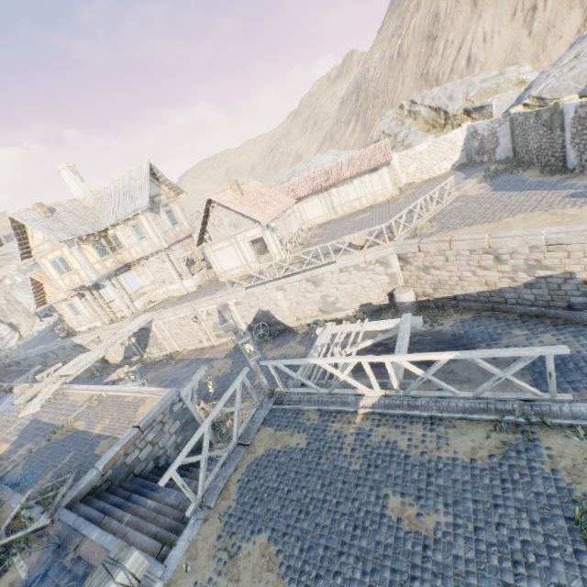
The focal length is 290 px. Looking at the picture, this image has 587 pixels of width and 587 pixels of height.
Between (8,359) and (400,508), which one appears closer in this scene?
(400,508)

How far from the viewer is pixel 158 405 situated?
10.0 m

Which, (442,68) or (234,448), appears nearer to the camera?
(234,448)

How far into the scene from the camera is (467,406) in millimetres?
5477

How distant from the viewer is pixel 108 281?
22.8 metres

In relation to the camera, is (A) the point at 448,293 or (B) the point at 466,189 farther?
(B) the point at 466,189

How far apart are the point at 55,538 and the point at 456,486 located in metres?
8.56

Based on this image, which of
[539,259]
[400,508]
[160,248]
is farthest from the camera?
[160,248]

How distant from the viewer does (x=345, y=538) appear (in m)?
4.42

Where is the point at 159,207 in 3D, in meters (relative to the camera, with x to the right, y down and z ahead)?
(-10.23, -6.53, 22.34)

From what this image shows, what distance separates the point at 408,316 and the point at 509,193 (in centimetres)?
1099

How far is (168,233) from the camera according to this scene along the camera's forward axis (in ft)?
74.0

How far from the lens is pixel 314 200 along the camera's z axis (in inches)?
1075

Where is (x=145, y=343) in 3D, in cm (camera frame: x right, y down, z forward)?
(-1166, 394, 2311)

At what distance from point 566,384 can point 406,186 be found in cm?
2246

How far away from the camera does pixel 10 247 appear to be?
52.6 meters

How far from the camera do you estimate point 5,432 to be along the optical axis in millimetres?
13250

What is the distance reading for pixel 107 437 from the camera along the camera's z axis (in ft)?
31.5

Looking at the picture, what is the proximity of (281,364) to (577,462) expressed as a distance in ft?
17.5

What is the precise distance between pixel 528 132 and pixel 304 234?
51.0 feet

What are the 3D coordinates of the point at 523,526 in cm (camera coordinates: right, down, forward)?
(294, 299, 376)

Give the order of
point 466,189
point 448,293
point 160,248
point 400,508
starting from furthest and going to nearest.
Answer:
point 160,248 → point 466,189 → point 448,293 → point 400,508

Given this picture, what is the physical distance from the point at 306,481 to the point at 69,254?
75.9 ft
